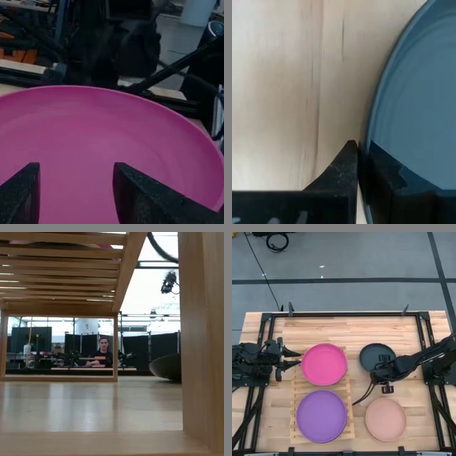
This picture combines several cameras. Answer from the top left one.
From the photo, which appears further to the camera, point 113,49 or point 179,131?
point 113,49

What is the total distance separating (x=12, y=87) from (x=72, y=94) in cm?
51.9

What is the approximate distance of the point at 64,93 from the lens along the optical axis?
0.904 ft

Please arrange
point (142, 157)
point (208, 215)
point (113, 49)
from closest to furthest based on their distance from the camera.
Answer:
point (208, 215)
point (142, 157)
point (113, 49)

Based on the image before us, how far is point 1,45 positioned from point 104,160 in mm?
2565

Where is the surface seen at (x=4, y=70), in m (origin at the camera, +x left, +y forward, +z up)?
(0.323, 0.794, 0.126)

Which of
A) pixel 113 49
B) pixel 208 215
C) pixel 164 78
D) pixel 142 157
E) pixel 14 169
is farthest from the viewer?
pixel 164 78

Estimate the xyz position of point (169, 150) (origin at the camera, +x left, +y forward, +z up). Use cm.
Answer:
(-4.7, 24.4, -3.3)

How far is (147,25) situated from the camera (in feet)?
1.291

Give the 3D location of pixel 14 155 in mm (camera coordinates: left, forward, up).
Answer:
(78, 210, -35)

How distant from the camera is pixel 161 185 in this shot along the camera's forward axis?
0.087m

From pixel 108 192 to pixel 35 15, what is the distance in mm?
3021

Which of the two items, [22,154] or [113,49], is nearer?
[22,154]

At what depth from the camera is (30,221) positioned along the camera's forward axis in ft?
0.257

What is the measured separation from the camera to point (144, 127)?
264 mm

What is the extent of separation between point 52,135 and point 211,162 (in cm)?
12.9

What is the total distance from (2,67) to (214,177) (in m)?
0.746

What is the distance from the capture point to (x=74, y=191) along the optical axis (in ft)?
0.642

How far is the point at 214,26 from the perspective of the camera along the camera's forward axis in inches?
55.68

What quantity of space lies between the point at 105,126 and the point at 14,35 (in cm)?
259.0

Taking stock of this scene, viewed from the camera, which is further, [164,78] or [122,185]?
[164,78]

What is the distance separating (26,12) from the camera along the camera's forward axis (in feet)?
9.552

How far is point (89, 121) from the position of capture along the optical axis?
268mm
